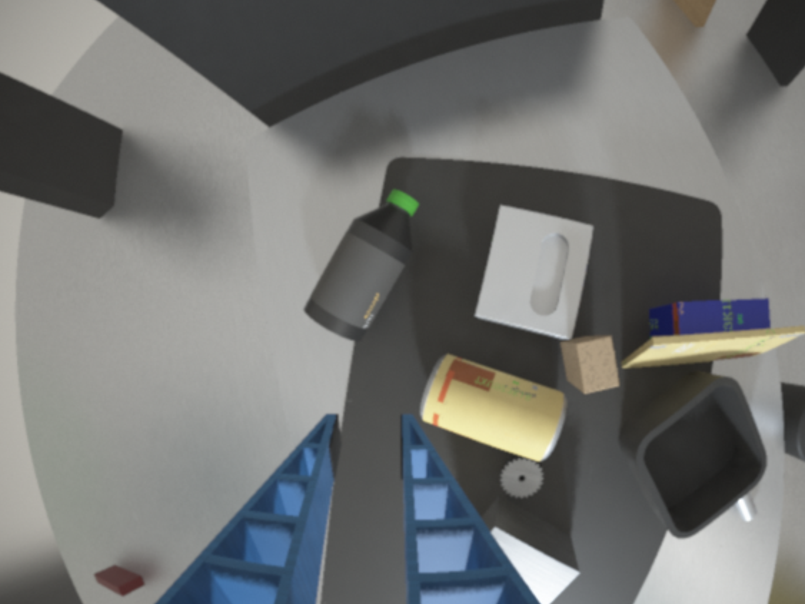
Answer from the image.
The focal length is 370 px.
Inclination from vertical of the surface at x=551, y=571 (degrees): 90
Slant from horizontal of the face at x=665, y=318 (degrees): 90
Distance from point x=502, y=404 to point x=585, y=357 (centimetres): 8.1
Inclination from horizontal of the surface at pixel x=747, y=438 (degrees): 89
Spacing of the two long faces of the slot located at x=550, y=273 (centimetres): 2.4
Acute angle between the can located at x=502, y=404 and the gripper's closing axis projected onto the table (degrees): 19
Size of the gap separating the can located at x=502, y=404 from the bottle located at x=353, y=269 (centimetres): 7.8
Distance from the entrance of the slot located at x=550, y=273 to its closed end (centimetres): 1.0
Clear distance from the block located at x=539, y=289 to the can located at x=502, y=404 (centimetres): 4.2
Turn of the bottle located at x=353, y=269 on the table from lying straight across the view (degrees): 58
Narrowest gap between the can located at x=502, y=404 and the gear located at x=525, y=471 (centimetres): 0.9
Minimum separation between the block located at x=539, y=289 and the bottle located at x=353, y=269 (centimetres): 7.7
